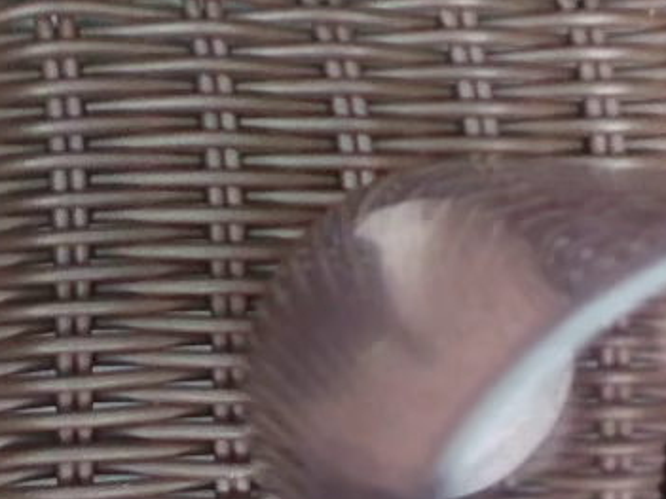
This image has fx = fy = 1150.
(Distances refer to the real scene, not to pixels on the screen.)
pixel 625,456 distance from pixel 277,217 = 0.07 m
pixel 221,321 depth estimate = 0.19 m
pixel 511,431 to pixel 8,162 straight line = 0.09 m
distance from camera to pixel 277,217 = 0.19 m
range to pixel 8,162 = 0.18 m
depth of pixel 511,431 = 0.19 m
